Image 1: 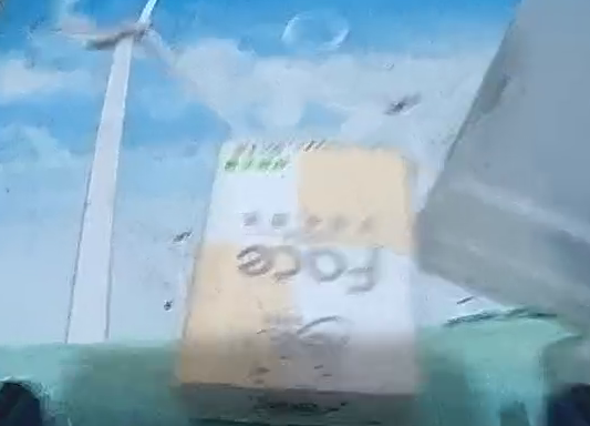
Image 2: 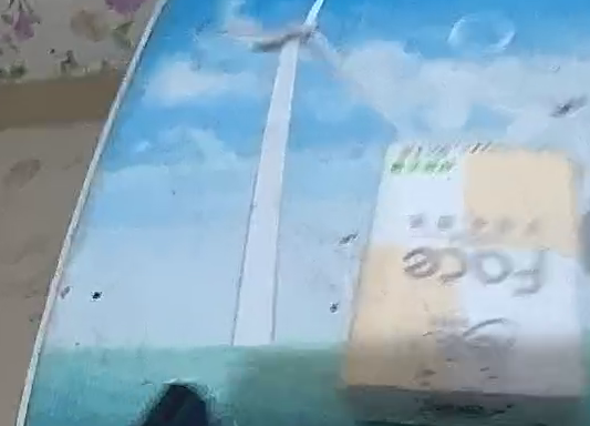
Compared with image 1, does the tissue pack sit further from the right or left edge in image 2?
Left.
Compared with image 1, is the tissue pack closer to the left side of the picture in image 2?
No.
